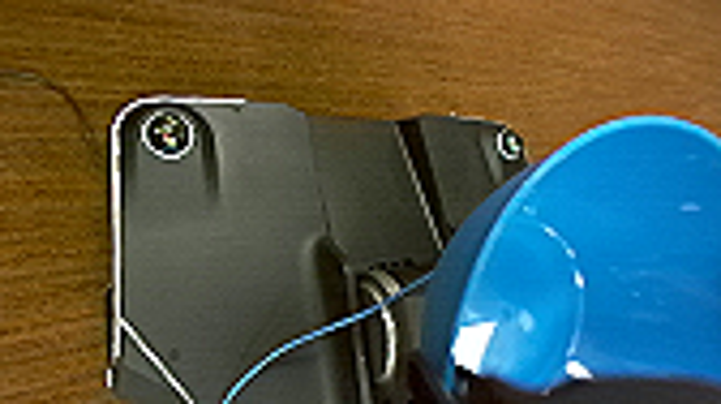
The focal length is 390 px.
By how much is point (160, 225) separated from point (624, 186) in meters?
0.416

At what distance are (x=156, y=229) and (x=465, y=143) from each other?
19.14 inches

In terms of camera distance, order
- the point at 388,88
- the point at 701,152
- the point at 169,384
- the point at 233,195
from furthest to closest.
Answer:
1. the point at 388,88
2. the point at 233,195
3. the point at 169,384
4. the point at 701,152

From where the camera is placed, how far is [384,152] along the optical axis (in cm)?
64.0

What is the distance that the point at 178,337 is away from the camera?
38.9 centimetres

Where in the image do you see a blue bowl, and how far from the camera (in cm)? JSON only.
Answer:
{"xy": [602, 260], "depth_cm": 19.8}

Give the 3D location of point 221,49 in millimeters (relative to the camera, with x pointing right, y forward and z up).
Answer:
(-250, 696, 273)

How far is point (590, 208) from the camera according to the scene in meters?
0.187

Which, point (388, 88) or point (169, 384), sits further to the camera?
point (388, 88)

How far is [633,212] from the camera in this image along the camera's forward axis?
0.609ft

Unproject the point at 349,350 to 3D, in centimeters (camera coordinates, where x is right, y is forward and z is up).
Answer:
(-1.2, 41.7, -15.9)

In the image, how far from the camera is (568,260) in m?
0.204

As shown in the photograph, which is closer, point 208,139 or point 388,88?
point 208,139

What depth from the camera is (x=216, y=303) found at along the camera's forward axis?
413 mm

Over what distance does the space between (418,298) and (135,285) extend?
28.5 centimetres

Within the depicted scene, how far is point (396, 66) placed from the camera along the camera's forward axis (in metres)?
0.793

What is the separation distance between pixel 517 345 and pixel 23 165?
58.6cm

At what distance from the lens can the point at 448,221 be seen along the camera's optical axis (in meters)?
0.585
